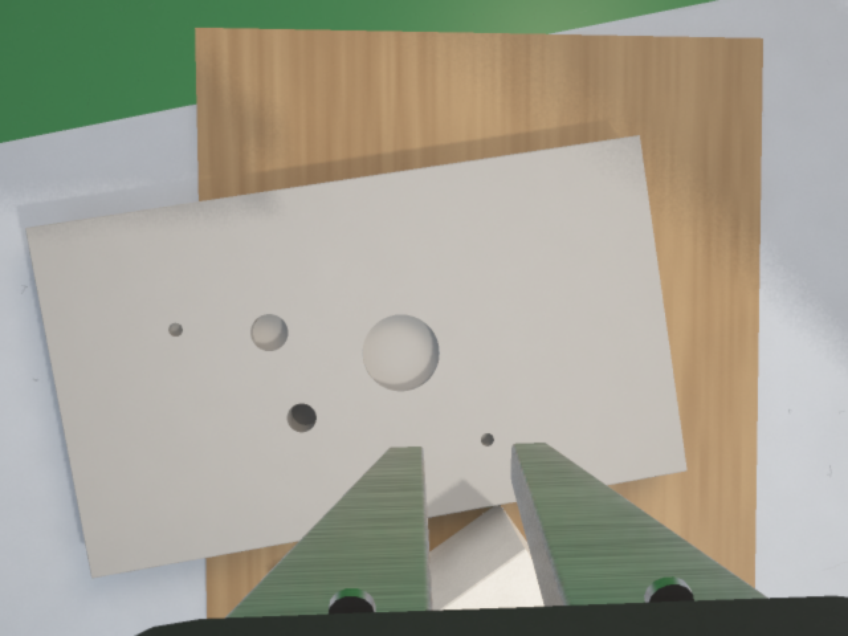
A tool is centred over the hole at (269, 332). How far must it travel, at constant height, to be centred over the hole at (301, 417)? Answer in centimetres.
3.2
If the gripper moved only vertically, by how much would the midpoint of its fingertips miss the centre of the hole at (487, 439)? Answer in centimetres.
3.0
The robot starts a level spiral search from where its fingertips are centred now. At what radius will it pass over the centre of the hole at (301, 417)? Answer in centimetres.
4.5
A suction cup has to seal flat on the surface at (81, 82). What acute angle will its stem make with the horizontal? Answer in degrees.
90
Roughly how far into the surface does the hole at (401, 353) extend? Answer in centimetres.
0.4
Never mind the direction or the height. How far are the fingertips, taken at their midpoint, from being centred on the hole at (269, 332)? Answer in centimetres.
5.7
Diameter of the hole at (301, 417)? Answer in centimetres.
1.0
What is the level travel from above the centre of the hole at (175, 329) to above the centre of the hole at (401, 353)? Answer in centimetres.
7.8
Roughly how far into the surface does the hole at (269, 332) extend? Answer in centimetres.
0.5
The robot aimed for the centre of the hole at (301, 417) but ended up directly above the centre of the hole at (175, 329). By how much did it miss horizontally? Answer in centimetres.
5.3
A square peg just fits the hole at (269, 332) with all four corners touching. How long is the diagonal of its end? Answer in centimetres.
1.3
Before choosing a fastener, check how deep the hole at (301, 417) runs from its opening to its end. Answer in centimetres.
1.3
